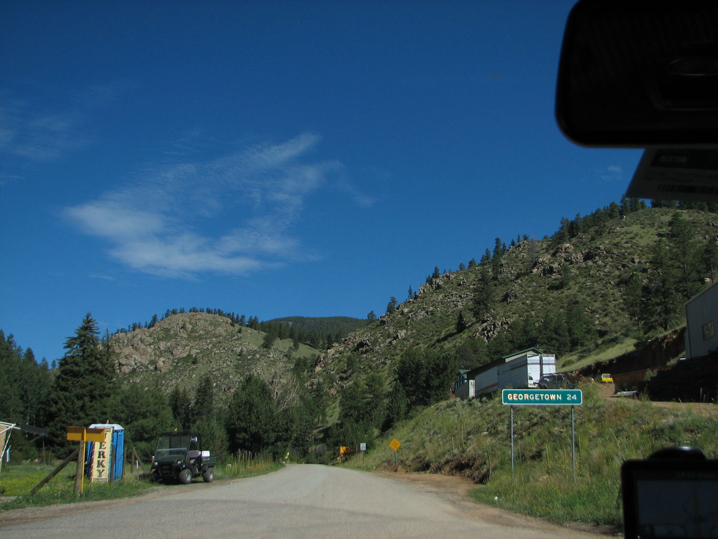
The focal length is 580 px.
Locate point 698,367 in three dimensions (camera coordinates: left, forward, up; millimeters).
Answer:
(-17390, 29656, -5001)

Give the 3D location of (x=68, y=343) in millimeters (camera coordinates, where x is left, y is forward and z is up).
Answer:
(31798, 63250, -8079)

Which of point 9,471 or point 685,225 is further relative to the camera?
point 685,225

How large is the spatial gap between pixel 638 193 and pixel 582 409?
23.6 metres

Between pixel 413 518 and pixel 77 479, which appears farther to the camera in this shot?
pixel 77 479

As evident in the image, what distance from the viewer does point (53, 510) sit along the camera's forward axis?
15703 millimetres

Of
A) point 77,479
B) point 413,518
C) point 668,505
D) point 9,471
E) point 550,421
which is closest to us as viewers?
point 668,505

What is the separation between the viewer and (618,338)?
69.2m

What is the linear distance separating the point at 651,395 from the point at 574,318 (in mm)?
50722

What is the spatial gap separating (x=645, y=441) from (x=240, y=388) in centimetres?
4896

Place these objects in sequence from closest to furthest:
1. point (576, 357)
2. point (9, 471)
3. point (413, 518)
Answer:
point (413, 518), point (9, 471), point (576, 357)

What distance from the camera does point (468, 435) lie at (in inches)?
1358

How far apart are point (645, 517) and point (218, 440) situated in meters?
46.0

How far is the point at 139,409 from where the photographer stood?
7294 cm

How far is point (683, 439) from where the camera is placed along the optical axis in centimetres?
1567

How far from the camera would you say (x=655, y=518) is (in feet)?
7.57

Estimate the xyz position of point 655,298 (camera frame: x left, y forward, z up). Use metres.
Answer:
(-32.58, 63.66, -3.21)

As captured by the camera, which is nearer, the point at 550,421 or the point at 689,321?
the point at 550,421

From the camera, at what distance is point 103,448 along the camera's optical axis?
23625mm

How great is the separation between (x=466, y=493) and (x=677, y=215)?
237ft

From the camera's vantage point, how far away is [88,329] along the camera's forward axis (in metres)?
64.9

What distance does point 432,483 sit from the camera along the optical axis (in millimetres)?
25750

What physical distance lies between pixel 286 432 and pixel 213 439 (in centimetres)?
1123
